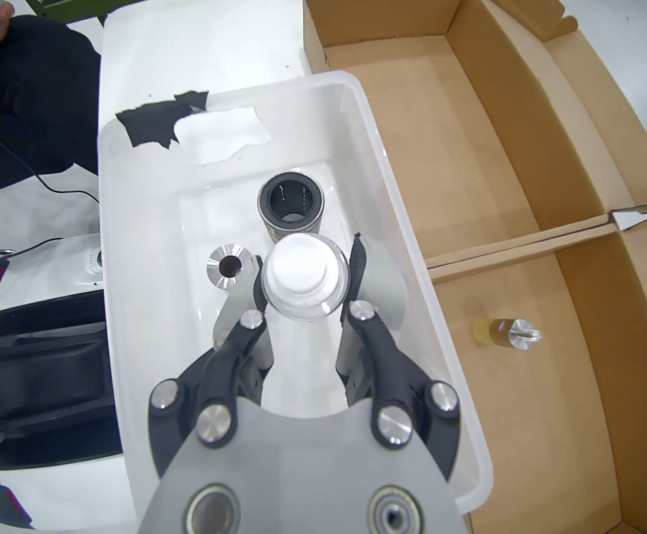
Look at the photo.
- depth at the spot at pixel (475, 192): 26 centimetres
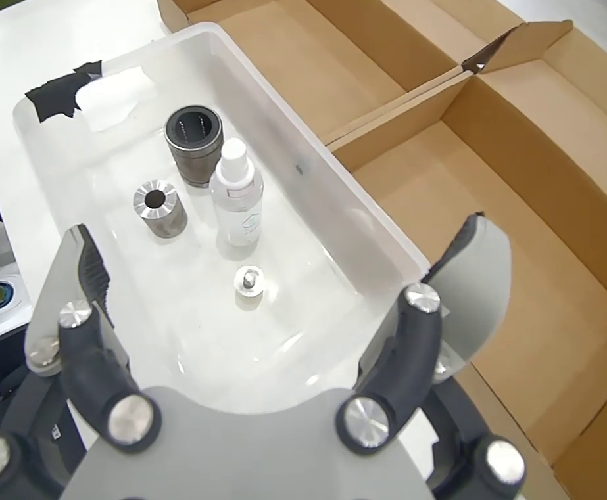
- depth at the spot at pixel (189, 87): 30 centimetres
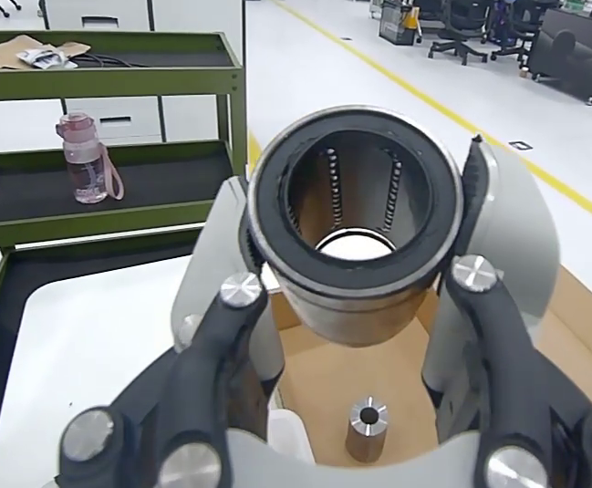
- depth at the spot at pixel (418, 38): 396 centimetres
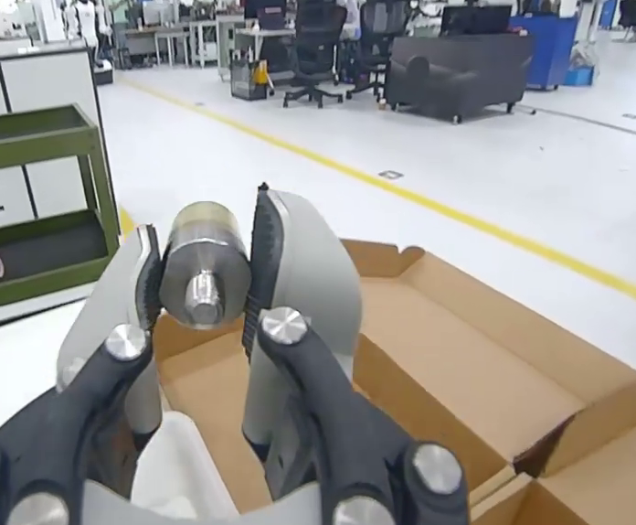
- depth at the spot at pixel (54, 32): 481 centimetres
